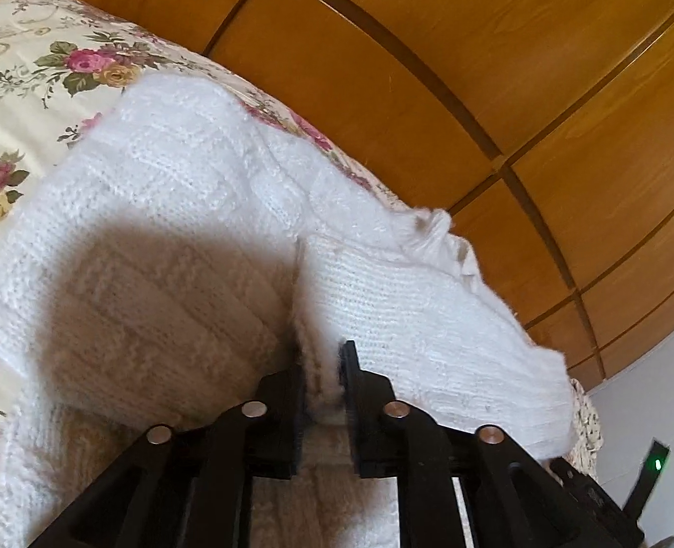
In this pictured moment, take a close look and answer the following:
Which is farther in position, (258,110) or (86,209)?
(258,110)

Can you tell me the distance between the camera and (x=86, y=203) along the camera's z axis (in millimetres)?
67

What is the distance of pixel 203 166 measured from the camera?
100 mm

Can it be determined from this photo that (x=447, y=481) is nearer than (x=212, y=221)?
Yes

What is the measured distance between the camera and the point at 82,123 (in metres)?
0.100

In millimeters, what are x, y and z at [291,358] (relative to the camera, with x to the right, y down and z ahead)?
(-17, 32, 114)

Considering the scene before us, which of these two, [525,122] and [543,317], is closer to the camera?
[525,122]

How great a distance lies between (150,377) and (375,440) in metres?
0.064

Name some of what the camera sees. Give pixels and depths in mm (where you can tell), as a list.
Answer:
- wooden panelled headboard (426, 41): 275 mm
- green light (657, 464)
- white knit garment (165, 221): 85 mm

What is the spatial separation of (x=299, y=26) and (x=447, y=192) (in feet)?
0.974

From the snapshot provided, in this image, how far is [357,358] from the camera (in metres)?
0.105

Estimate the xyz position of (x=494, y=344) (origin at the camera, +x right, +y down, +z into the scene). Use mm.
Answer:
(116, 52, 202)

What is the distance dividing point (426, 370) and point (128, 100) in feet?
0.605

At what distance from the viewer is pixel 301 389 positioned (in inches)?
3.50

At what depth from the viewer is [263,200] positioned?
4.92 inches

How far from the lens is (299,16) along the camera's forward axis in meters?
0.262

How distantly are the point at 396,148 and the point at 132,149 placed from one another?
34.9 centimetres

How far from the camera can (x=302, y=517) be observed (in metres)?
0.080
